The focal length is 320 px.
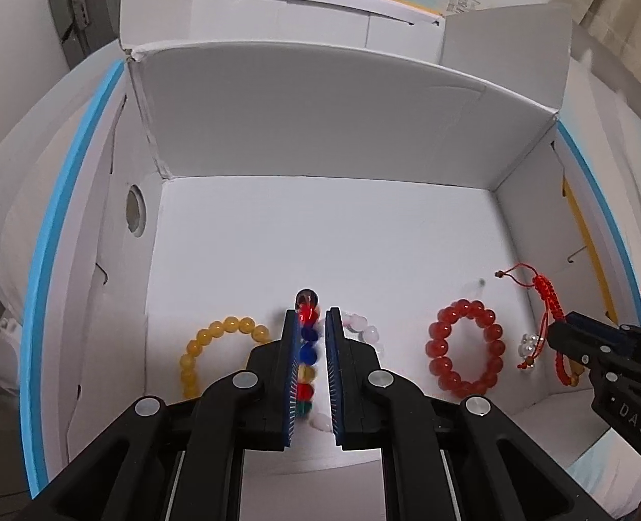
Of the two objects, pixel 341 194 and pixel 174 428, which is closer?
pixel 174 428

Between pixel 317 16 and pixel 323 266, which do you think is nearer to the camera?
pixel 323 266

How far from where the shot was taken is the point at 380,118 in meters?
0.204

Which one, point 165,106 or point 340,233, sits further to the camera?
point 340,233

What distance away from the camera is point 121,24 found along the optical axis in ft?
0.365

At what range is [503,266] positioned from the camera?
26.0 centimetres

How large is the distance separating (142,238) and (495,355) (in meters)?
0.275

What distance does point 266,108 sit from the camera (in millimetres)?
185

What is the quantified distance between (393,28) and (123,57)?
1.162 ft

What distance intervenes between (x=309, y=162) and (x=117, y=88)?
154 millimetres

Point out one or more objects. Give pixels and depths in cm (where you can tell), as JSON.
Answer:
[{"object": "yellow bracelet", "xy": [207, 349]}, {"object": "multicoloured bead bracelet", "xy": [307, 356]}, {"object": "red bead bracelet", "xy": [464, 347]}, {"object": "open white cardboard box", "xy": [323, 156], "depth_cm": 23.4}]

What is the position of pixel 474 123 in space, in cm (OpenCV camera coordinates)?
(12.3, -10.7, 21.0)

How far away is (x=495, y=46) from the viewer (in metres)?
0.254

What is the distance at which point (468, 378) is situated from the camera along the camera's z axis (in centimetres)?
21.0

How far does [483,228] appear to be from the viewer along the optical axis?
0.273 meters

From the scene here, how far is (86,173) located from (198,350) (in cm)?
12.6

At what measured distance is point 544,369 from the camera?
0.736ft

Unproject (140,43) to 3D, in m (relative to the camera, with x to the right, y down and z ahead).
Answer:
(-0.113, -0.136, 0.138)
